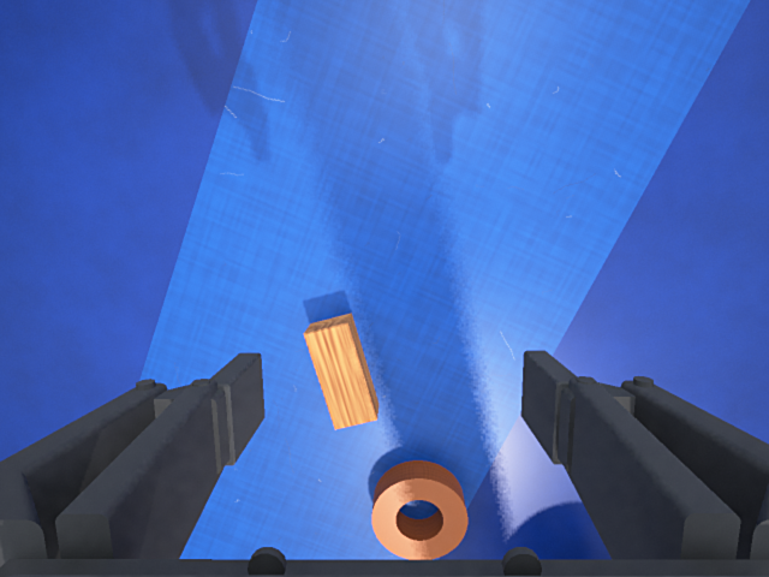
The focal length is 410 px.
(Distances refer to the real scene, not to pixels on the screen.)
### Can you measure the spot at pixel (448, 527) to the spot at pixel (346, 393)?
Approx. 4.6 inches

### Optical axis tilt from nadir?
Approx. 13°

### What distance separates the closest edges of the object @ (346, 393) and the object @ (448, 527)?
Approx. 1.9 inches

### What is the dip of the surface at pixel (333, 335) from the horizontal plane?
Approx. 0°

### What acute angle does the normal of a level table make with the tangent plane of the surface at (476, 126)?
Approx. 90°

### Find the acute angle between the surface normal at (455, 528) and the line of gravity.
Approx. 0°

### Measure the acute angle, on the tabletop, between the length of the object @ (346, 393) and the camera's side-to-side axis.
Approx. 75°

